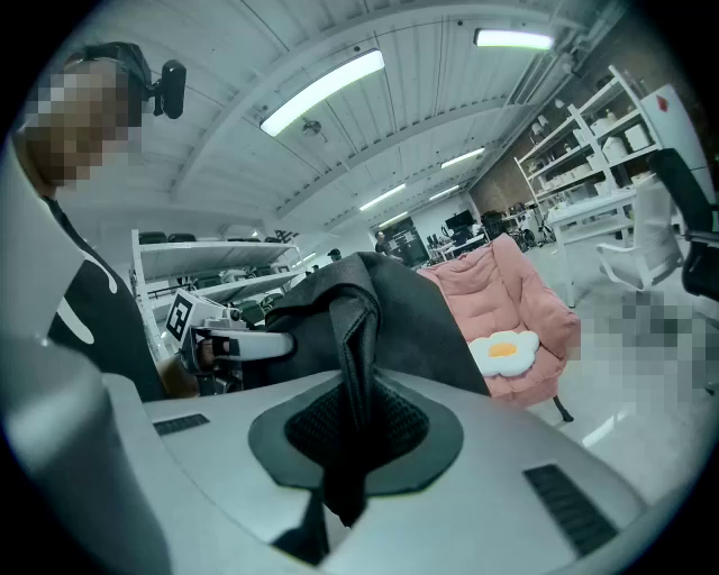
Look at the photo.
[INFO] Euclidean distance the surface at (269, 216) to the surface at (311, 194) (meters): 0.93
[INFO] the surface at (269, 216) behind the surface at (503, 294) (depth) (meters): 2.12
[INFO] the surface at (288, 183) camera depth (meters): 2.53
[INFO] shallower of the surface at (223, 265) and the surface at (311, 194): surface at (223, 265)
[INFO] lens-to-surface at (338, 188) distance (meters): 3.33
